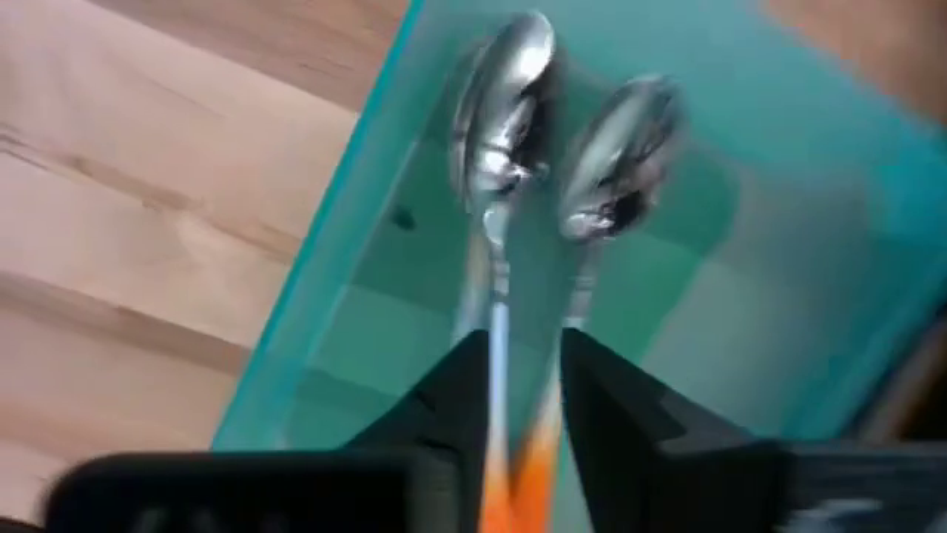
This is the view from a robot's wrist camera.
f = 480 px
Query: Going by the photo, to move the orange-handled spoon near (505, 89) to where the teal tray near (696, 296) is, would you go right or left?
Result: right
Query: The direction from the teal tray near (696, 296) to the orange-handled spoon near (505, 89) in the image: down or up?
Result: up
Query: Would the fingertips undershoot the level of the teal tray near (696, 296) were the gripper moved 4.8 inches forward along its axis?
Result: no
